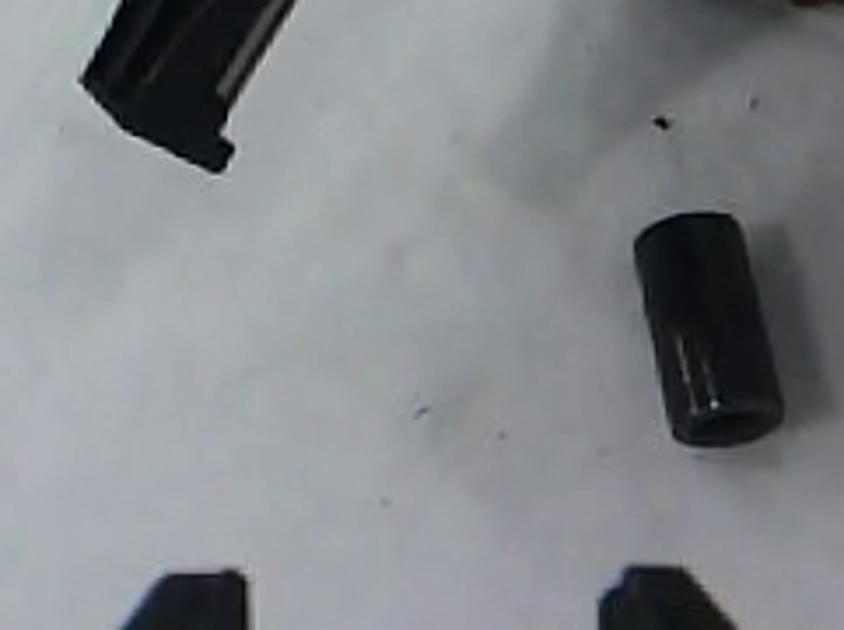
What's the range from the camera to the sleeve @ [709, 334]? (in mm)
About 262 millimeters.
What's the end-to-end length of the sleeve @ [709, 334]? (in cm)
Roughly 3.7 centimeters.
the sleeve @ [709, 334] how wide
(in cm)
My estimate is 1.8 centimeters.
